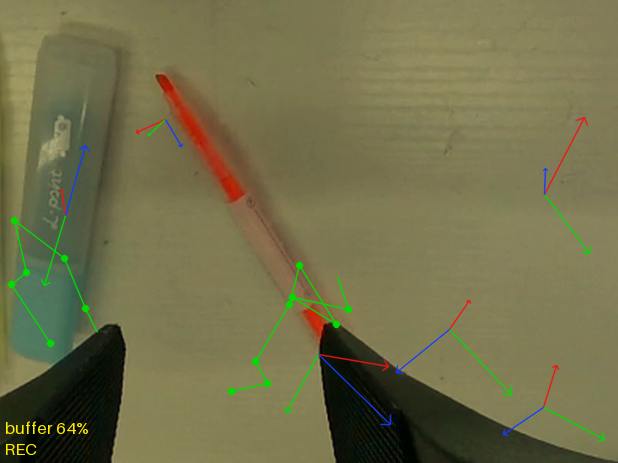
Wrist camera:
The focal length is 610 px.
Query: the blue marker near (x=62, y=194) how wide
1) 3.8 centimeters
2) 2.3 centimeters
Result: 2
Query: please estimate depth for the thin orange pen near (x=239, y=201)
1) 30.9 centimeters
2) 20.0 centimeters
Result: 2
